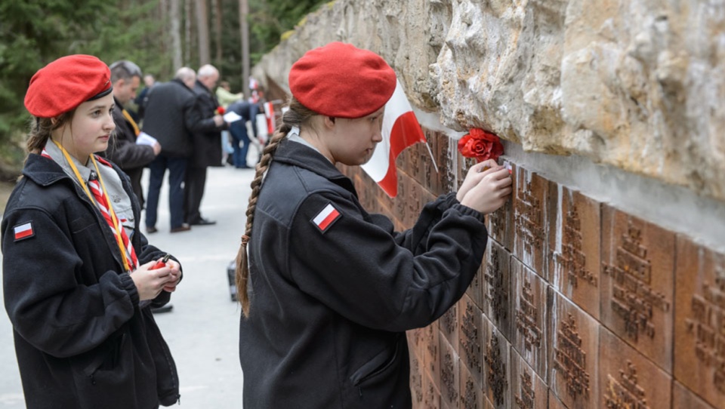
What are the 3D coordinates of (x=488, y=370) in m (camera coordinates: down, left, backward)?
(0.52, -0.40, -2.78)

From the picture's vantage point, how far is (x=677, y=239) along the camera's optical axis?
147 centimetres

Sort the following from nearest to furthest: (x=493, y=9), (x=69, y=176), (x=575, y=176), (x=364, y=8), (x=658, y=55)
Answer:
1. (x=658, y=55)
2. (x=575, y=176)
3. (x=493, y=9)
4. (x=69, y=176)
5. (x=364, y=8)

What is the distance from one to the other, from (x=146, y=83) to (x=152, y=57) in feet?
48.4

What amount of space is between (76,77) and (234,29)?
144 feet

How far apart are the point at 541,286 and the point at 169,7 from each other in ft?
145

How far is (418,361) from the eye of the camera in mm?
4184

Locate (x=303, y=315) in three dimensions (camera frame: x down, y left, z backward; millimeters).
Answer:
(296, 159, -2369)

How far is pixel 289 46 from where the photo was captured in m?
14.1

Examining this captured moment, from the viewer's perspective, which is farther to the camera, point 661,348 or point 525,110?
point 525,110

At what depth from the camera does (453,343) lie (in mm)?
3303

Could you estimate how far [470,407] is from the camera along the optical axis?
304 centimetres

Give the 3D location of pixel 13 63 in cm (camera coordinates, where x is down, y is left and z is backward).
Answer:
(-209, 515, -1305)

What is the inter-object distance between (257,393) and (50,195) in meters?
0.97

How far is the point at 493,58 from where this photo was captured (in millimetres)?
2434

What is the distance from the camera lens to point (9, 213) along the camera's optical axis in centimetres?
287

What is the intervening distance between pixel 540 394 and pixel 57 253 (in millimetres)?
1563

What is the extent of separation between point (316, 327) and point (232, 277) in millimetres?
4589

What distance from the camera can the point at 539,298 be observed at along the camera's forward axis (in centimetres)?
224

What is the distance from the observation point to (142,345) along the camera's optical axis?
3.19 metres

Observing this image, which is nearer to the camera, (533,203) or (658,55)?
(658,55)

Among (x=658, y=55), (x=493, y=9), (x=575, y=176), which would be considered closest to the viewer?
(x=658, y=55)

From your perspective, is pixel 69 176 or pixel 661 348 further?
pixel 69 176
